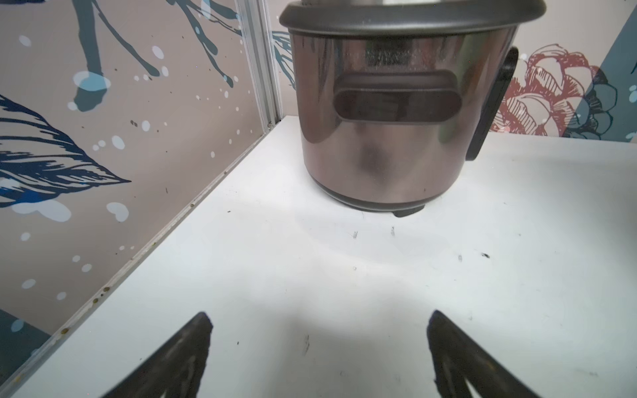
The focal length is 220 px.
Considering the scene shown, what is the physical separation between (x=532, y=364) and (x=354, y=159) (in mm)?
180

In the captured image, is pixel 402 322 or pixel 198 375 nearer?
pixel 198 375

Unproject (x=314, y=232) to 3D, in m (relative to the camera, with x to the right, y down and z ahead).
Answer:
(-0.003, 0.038, 0.242)

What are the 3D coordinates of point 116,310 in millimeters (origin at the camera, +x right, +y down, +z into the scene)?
(-173, 94, 193)

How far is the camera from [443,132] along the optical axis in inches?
6.92

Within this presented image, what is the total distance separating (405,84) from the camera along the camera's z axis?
5.30 inches

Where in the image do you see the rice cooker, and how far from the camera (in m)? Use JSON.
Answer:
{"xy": [389, 114], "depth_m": 0.139}

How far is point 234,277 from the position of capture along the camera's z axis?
20.9 centimetres

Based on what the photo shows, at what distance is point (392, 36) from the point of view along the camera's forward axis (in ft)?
0.423

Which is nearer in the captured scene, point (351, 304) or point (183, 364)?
point (183, 364)

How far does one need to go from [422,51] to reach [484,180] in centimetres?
22.5

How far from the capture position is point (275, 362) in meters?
0.158

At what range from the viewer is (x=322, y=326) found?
17.4 centimetres

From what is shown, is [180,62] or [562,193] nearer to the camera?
[562,193]

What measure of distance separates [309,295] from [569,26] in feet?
1.615

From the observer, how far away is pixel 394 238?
0.230 m

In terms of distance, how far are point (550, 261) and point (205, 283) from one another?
0.313m

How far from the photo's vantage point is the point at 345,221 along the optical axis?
251mm
